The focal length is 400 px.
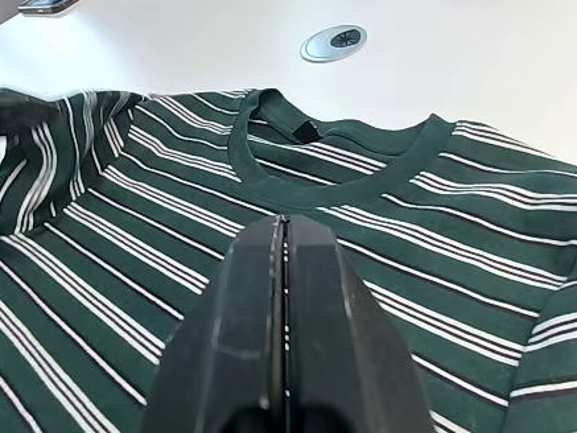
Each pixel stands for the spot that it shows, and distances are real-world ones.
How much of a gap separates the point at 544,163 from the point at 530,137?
0.074 ft

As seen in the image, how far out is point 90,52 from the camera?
1.694 ft

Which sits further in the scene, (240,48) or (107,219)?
(240,48)

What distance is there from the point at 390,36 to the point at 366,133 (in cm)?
13.1

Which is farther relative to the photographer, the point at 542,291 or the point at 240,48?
the point at 240,48

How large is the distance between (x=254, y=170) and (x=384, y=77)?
0.126m

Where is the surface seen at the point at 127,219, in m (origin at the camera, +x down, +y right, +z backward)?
(0.002, -0.107, -0.263)

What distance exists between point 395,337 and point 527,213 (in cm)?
16.1

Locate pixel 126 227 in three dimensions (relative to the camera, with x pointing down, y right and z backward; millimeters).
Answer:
(7, -106, -258)

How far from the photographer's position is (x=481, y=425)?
144mm

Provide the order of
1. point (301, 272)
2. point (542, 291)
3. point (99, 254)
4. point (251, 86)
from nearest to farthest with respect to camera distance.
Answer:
point (301, 272) < point (542, 291) < point (99, 254) < point (251, 86)

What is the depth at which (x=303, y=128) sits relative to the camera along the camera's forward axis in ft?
0.906

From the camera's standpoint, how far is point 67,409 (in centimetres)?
18.6

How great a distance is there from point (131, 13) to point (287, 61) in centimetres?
35.1

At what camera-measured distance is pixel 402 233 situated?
0.669 feet

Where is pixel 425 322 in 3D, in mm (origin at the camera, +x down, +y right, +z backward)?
(45, 58, -173)

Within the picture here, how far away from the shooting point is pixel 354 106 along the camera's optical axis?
28.7 cm

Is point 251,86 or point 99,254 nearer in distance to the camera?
point 99,254

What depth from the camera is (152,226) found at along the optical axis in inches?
9.93

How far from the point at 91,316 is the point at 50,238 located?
3.40 inches

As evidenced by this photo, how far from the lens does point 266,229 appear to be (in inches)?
3.40

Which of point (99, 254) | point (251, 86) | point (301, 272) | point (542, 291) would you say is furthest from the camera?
point (251, 86)

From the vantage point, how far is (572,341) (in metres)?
0.151
